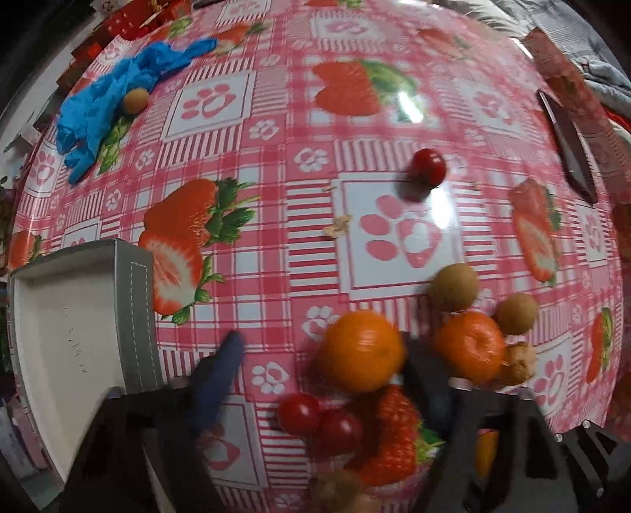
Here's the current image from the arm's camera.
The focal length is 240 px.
1. Which is nearest the camera out of the lone tomato at (428, 172) and the large orange at (361, 351)?
A: the large orange
B: the lone tomato
A: the large orange
2. Give the depth of the spot at pixel (436, 182) relative to the camera.
A: 3.6 cm
B: 6.6 cm
C: 12.0 cm
D: 21.9 cm
C: 12.0 cm
3. which of the spot at pixel (481, 223) and the grey-walled white box at (134, 316) does the camera see from farther away
A: the grey-walled white box at (134, 316)
B: the spot at pixel (481, 223)
B: the spot at pixel (481, 223)
4. How do the spot at pixel (149, 251) and the spot at pixel (242, 76) compare, which is closer to the camera?
A: the spot at pixel (149, 251)
B: the spot at pixel (242, 76)
A: the spot at pixel (149, 251)
